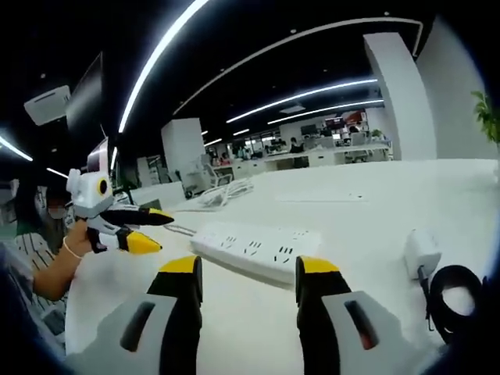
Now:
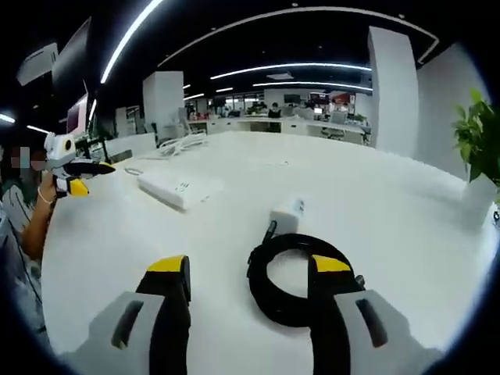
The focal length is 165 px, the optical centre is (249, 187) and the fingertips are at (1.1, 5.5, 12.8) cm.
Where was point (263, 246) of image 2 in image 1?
[430, 294]
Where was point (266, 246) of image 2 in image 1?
[432, 292]
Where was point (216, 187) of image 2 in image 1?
[315, 241]
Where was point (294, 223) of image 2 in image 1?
[435, 261]
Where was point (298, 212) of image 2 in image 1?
[437, 247]
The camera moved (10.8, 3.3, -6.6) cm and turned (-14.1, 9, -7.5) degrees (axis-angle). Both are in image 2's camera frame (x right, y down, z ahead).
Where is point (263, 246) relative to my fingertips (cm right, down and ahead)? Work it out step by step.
In image 1: (430, 294)
Lens distortion: too large to triangulate
Depth ≈ 14.3 cm
Right of the camera ≈ 1.3 cm
Down from the camera ≈ 5.4 cm
Offset = (right, down, depth) - fingertips = (1.3, 5.4, 14.3) - (1.1, 5.5, 12.8) = (0.2, -0.1, 1.5) cm
Is that point where the fingertips would close? no
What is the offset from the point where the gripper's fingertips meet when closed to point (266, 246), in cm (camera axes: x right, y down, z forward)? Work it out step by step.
In image 1: (432, 292)
Lens distortion: too large to triangulate
Depth ≈ 14.3 cm
Right of the camera ≈ 1.6 cm
Down from the camera ≈ 5.4 cm
Offset = (right, down, depth) - fingertips = (1.6, 5.4, 14.3) - (1.1, 5.5, 12.8) = (0.5, -0.1, 1.5) cm
Is that point where the fingertips would close? no
